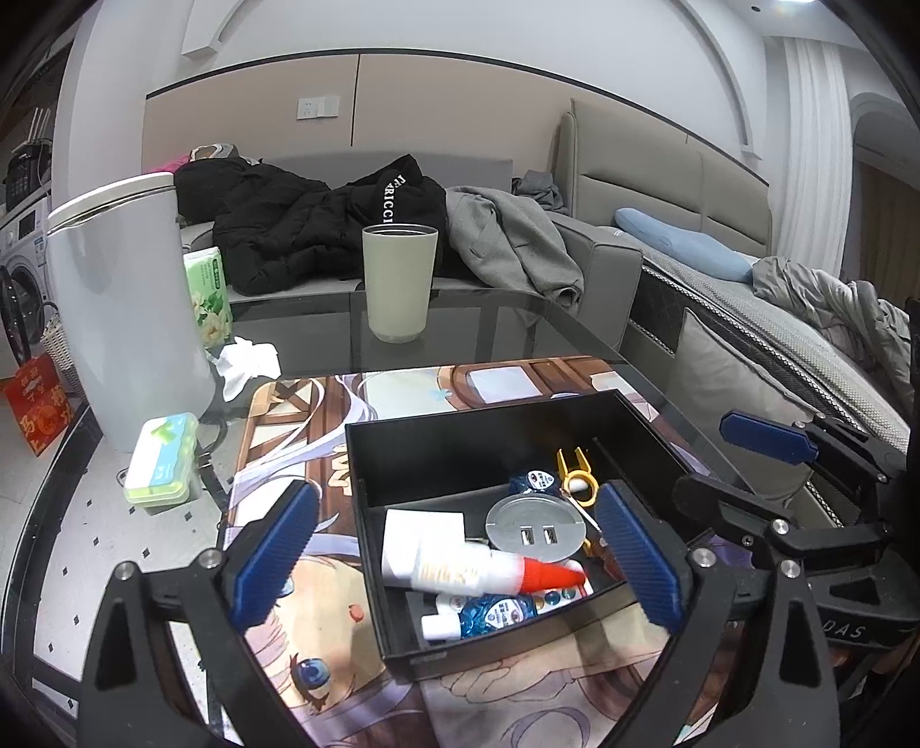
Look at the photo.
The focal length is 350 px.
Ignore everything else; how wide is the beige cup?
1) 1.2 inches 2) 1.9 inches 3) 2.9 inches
3
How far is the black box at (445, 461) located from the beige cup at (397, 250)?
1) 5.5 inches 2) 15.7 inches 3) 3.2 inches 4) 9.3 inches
4
